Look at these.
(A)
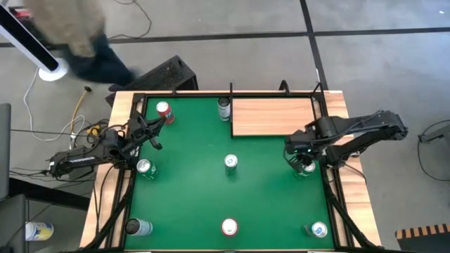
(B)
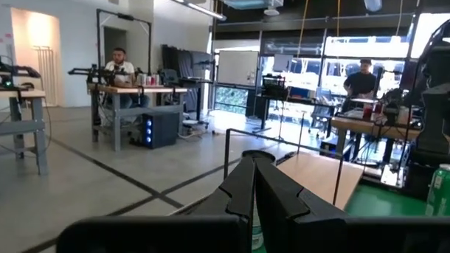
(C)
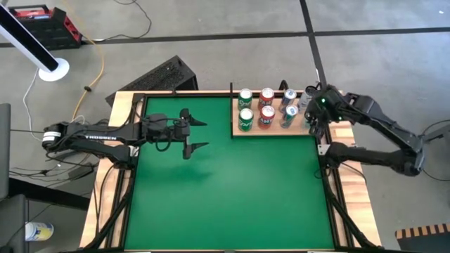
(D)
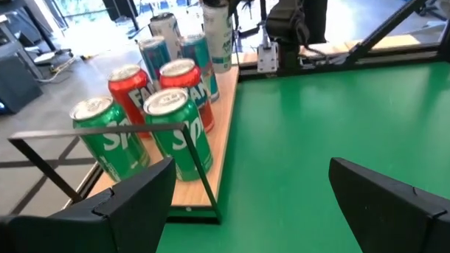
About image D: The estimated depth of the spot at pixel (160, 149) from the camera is 30 centimetres.
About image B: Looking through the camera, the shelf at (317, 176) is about 60 centimetres away.
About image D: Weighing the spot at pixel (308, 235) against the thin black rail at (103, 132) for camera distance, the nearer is the thin black rail at (103, 132).
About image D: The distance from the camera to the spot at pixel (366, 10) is 299 centimetres.
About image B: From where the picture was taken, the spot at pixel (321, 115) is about 354 centimetres away.
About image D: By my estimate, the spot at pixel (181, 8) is 376 centimetres from the camera.
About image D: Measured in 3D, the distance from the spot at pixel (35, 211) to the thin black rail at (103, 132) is 169 centimetres.
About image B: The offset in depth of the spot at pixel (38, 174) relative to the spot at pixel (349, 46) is -172 centimetres.
